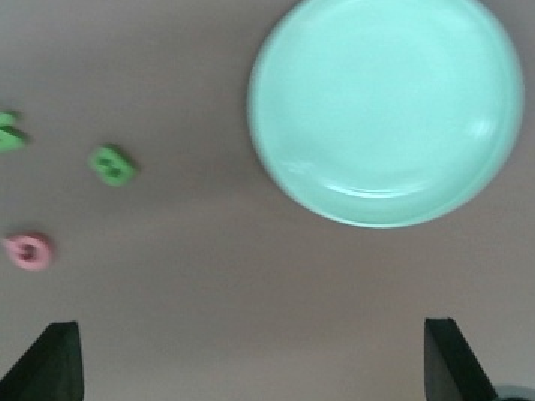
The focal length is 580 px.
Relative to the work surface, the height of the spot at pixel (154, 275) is 0 in.
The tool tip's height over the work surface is 12 in.
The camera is 17 in above the work surface.
